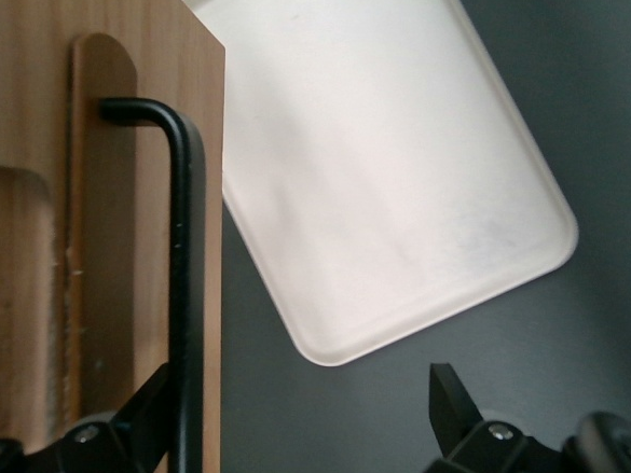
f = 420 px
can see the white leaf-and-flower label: no
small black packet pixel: no small black packet in this image
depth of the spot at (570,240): 14 inches
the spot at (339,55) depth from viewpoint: 15 inches
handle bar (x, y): (184,273)
